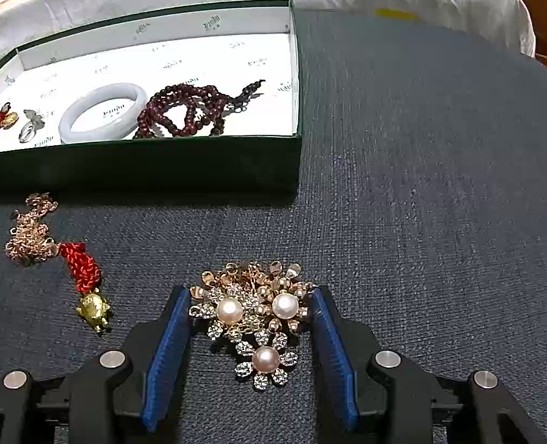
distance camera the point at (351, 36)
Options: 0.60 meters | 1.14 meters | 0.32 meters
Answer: 0.32 meters
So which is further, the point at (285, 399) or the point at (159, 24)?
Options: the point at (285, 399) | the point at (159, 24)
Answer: the point at (159, 24)
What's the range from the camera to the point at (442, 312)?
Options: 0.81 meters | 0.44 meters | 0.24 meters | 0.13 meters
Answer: 0.13 meters
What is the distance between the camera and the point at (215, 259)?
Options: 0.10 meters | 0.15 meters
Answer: 0.15 meters
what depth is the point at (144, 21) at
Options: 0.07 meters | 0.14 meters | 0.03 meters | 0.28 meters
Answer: 0.28 meters
